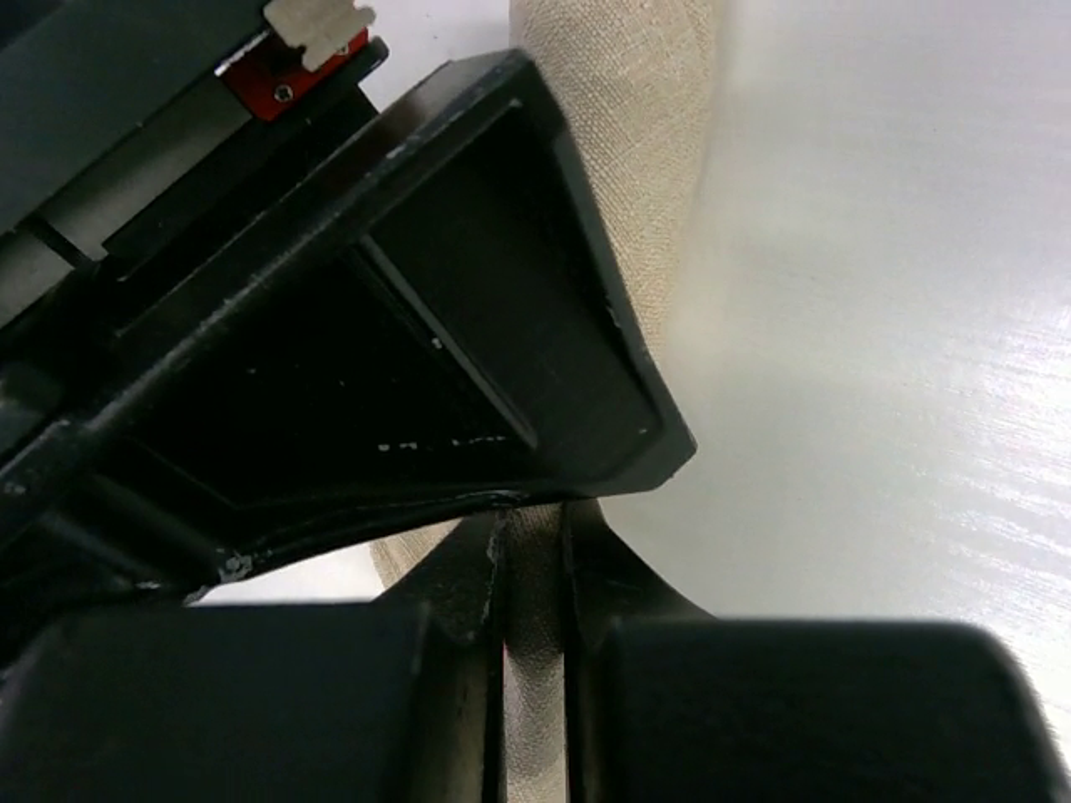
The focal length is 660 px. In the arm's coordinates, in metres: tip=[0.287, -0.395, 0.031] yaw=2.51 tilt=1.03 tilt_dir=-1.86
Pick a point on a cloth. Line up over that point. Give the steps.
Cloth: at (626, 66)
Where the gripper would land: (537, 486)
Gap right in the picture ≈ 0.027 m
Gap up in the picture ≈ 0.085 m
Picture right, in the arm's axes = (cos(yaw), sin(yaw)) = (cos(2.51), sin(2.51)) = (-0.807, 0.590)
Picture up, in the arm's axes = (-sin(yaw), cos(yaw)) = (-0.590, -0.807)
Move = gap right * picture right + gap up * picture up = 0.027 * (-0.807, 0.590) + 0.085 * (-0.590, -0.807) = (-0.072, -0.053) m
New position = tip + move = (0.287, -0.395) + (-0.072, -0.053) = (0.215, -0.448) m
Distance to move = sqrt((-0.072)^2 + (-0.053)^2) = 0.089 m
Lined up before the move (within 0.02 m)? 0.089 >= 0.02, so no
